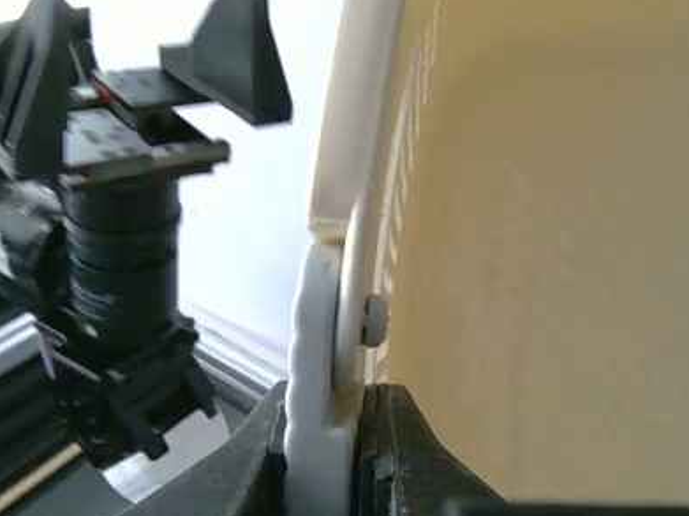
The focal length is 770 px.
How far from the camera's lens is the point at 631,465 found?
20.7 centimetres

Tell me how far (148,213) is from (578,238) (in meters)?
0.24

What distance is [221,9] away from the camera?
36.7 centimetres

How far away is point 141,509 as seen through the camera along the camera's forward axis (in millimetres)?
81

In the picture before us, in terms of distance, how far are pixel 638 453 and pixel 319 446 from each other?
138mm

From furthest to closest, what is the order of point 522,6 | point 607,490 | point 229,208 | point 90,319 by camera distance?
1. point 229,208
2. point 90,319
3. point 522,6
4. point 607,490

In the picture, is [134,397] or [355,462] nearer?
[355,462]

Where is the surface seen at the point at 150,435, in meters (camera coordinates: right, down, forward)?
(-0.110, 0.102, 0.434)

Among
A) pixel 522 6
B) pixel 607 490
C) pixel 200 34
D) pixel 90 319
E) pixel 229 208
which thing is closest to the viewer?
pixel 607 490

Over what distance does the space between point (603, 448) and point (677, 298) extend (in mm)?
49

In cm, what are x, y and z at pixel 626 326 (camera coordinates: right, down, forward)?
(8.1, 2.0, 21.6)

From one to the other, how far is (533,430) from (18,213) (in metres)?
0.33

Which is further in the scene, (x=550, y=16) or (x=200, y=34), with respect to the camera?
(x=200, y=34)

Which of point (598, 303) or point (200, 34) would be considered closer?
point (598, 303)

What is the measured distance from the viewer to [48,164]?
327mm

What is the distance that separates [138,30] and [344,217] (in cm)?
63.7

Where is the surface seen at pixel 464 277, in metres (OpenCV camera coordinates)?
(0.034, 0.006, 0.218)

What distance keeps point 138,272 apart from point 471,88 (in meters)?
0.24

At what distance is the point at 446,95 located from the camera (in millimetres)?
230

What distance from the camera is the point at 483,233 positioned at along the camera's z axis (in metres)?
0.22

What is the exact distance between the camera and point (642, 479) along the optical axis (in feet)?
0.68

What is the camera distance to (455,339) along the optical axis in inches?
8.39

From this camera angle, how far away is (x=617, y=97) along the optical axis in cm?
23.5
